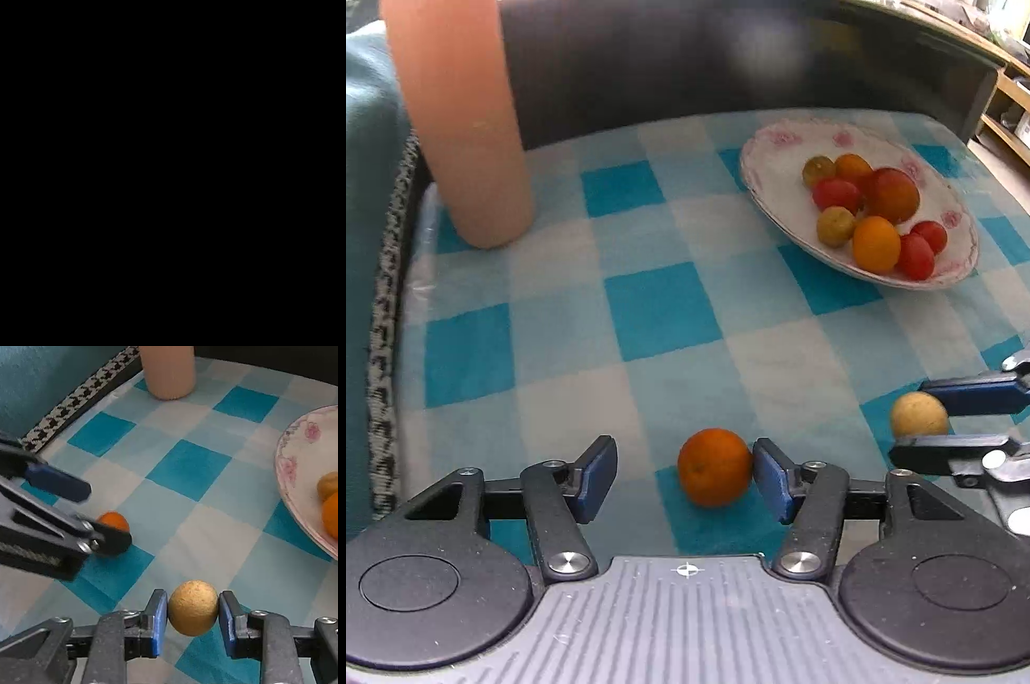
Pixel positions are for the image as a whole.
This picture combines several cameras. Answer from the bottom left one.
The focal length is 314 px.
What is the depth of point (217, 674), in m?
0.171
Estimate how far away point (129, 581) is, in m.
0.213
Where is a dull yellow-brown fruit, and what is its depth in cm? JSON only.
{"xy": [193, 613], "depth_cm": 13.2}
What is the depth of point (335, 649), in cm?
7.0
